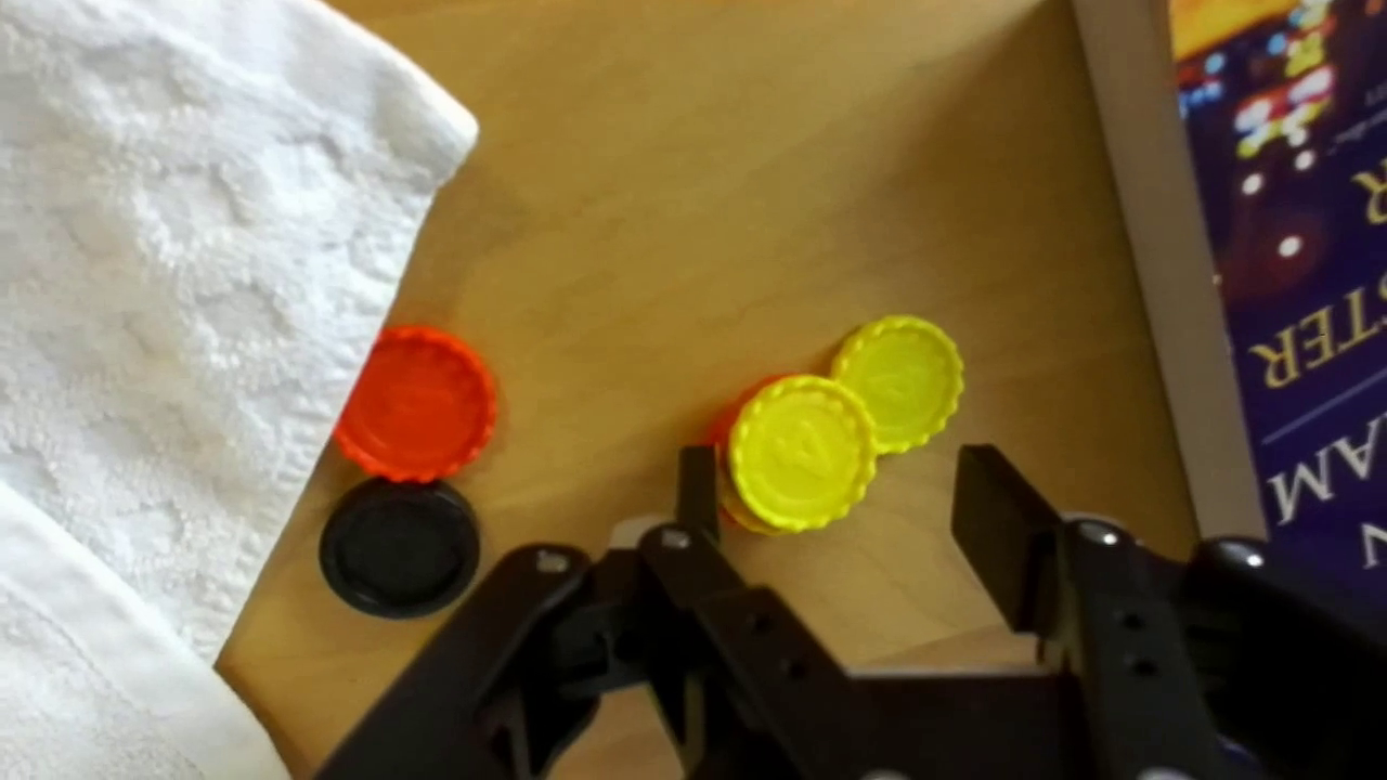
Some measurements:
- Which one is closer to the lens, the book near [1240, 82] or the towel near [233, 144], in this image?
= towel
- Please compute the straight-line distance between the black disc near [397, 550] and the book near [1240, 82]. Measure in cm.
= 18.6
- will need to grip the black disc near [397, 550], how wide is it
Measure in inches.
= 1.2
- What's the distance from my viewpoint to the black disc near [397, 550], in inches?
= 6.5
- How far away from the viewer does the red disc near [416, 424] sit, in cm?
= 15.7
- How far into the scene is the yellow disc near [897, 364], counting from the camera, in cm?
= 17.6
